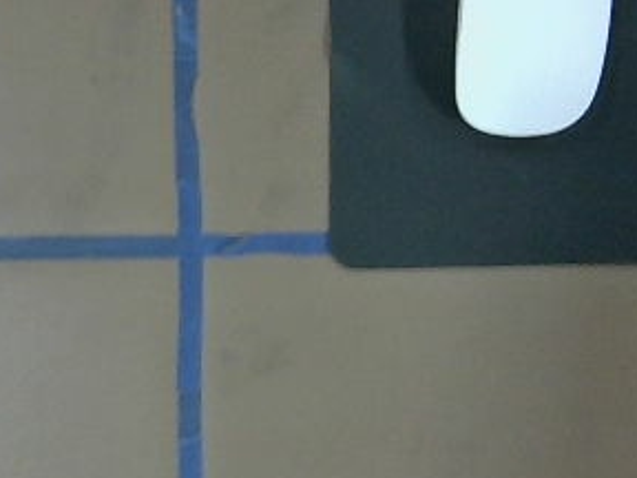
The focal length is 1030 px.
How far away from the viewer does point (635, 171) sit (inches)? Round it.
17
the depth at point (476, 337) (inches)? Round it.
18
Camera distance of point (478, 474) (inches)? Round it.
18
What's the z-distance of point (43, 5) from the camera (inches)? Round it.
15
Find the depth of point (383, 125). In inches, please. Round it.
17
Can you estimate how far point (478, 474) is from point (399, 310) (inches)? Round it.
3
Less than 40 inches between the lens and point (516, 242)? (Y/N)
Y.
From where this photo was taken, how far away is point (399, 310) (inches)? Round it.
17
